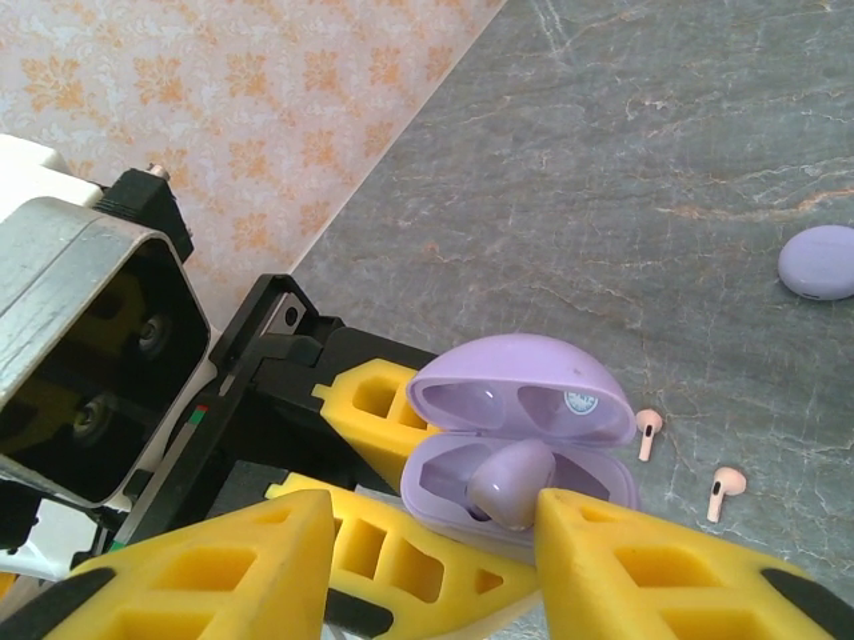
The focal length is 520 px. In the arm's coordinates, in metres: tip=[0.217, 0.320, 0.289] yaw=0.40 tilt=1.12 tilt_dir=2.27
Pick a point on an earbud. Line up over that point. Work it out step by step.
Earbud: pixel (510, 480)
Where the gripper would land: (478, 528)
Offset right in the image: about 0.011 m
Offset up in the image: about 0.006 m
Image right, in the arm's axes = (cos(yaw), sin(yaw)) = (cos(0.40), sin(0.40)) = (0.921, 0.389)
Image up, in the arm's axes = (-sin(yaw), cos(yaw)) = (-0.389, 0.921)
Move = offset right * image right + offset up * image up = 0.011 * (0.921, 0.389) + 0.006 * (-0.389, 0.921) = (0.008, 0.010) m
Target = tip + move = (0.217, 0.320) + (0.008, 0.010) = (0.225, 0.330) m
Distance to move = sqrt(0.008^2 + 0.010^2) = 0.013 m
Lined up before moving (within 0.02 m)? 0.013 < 0.02, so yes
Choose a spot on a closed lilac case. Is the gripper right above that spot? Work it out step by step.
Closed lilac case: pixel (818, 260)
Where the gripper would land: (478, 528)
Offset right in the image: about 0.123 m
Offset up in the image: about 0.180 m
Image right, in the arm's axes = (cos(yaw), sin(yaw)) = (cos(0.40), sin(0.40)) = (0.921, 0.389)
Image up, in the arm's axes = (-sin(yaw), cos(yaw)) = (-0.389, 0.921)
Move = offset right * image right + offset up * image up = 0.123 * (0.921, 0.389) + 0.180 * (-0.389, 0.921) = (0.043, 0.214) m
Target = tip + move = (0.217, 0.320) + (0.043, 0.214) = (0.260, 0.534) m
Distance to move = sqrt(0.043^2 + 0.214^2) = 0.218 m
Lined up (within 0.02 m)? 0.218 >= 0.02, so no
